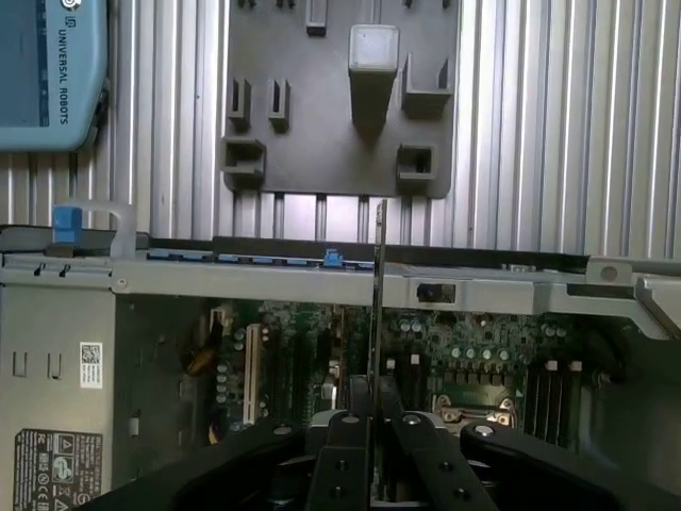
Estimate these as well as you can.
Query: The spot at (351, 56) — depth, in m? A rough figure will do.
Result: 0.24 m, roughly.
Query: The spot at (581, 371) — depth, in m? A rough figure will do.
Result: 0.36 m, roughly.
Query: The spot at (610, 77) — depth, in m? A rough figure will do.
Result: 0.38 m, roughly.
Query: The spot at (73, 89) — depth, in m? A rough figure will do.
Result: 0.36 m, roughly.
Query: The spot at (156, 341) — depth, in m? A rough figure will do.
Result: 0.28 m, roughly.
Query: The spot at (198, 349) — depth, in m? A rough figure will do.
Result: 0.36 m, roughly.
